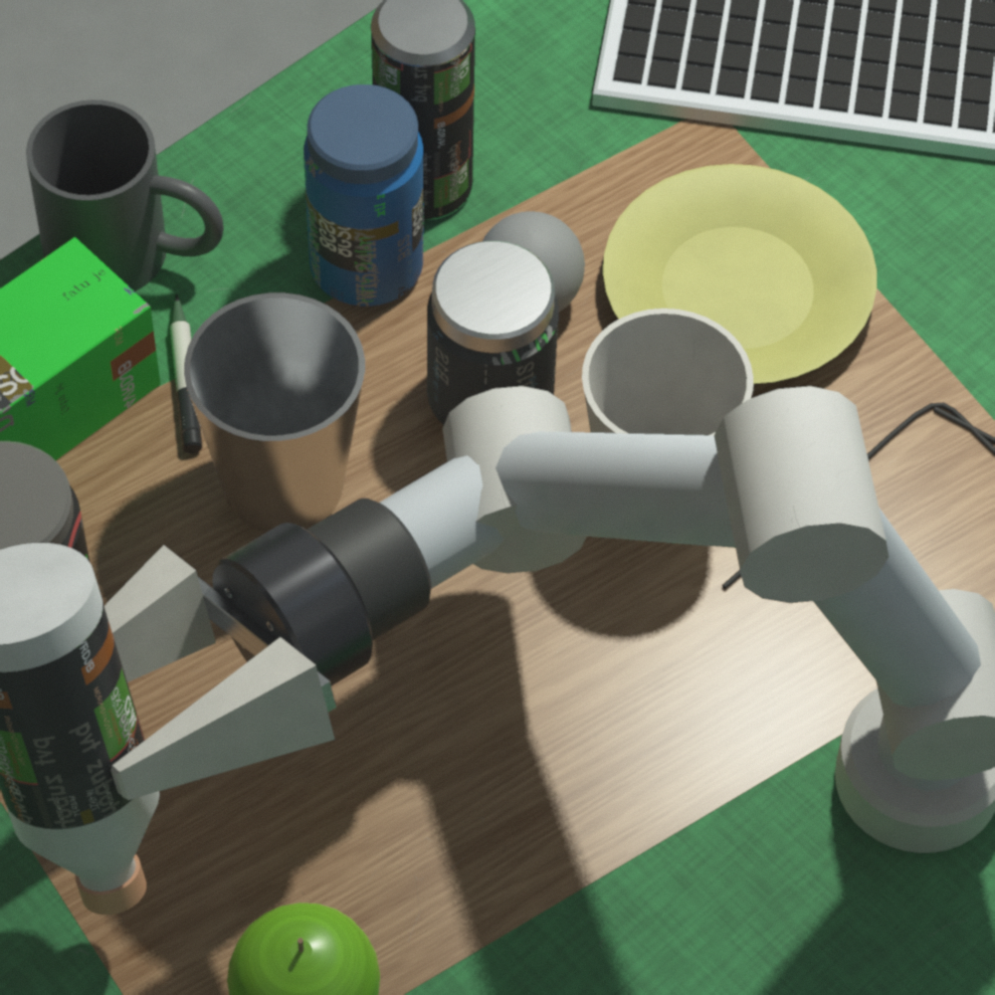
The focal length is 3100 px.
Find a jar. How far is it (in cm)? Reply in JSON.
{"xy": [490, 324], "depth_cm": 151.3}
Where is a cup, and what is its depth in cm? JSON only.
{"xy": [277, 392], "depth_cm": 156.2}
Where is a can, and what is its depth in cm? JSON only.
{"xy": [433, 87], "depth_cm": 157.1}
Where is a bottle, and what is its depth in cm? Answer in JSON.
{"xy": [68, 725], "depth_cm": 130.6}
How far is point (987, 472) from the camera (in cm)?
158.5
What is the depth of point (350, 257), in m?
1.594
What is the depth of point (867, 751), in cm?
145.7
